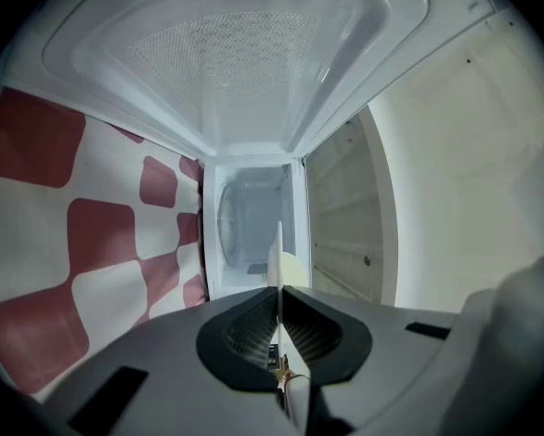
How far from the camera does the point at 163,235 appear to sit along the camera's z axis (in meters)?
0.188

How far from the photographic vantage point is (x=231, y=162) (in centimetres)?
30.4

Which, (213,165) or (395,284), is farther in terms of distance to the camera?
(395,284)

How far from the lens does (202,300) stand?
0.291 m

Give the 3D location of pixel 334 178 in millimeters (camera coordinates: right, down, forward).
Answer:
(2104, -1310, 4375)

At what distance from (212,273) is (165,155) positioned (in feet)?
0.842

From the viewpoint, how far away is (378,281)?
247.2 centimetres

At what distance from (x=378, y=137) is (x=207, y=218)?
178.0 cm

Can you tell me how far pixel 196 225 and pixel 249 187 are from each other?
0.954 ft

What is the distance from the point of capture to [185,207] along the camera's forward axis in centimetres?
25.6

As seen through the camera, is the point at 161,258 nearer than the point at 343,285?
Yes

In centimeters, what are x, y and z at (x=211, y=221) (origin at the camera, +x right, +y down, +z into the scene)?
(-13.6, 0.9, 29.9)

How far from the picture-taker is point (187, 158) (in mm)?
255

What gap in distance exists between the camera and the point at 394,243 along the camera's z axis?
1113 millimetres

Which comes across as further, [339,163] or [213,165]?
[339,163]

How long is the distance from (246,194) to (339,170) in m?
4.366

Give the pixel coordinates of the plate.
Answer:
(278,259)

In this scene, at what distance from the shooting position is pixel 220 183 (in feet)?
1.096
